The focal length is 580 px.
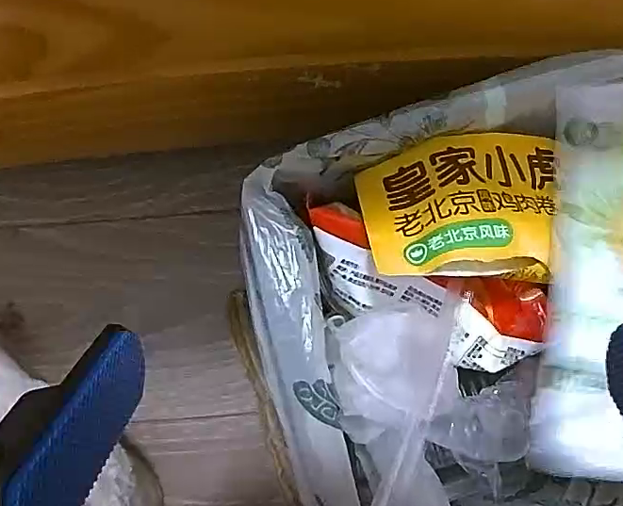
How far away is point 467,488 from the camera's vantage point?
25.3 cm

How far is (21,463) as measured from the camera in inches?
3.09

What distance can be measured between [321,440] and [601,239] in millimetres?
131

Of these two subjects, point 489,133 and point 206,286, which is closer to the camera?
point 489,133

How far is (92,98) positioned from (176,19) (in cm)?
7.7

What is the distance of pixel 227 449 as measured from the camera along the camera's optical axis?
38.6 centimetres

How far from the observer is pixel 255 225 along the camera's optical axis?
22.2 cm

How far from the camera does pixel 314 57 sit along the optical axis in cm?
23.3

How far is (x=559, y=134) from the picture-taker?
0.23 meters

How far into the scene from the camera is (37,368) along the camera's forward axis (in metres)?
0.38

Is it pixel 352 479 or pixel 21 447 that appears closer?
pixel 21 447

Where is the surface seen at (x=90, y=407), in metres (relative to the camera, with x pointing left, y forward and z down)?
(0.041, 0.100, 0.029)

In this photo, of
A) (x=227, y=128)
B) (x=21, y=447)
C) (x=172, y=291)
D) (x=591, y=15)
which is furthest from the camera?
(x=172, y=291)

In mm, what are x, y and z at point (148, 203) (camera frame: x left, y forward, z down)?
(114, 395, -32)

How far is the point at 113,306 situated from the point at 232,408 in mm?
106

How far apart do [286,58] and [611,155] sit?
14.0 cm

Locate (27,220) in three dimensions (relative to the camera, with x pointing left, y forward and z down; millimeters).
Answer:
(205, 384, -17)

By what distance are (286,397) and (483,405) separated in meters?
0.09

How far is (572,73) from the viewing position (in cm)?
23.0

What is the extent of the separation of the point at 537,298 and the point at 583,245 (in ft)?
0.11

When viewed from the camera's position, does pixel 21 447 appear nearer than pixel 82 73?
Yes

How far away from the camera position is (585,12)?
0.685 ft

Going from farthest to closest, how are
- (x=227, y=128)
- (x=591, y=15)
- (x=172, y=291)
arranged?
(x=172, y=291)
(x=227, y=128)
(x=591, y=15)
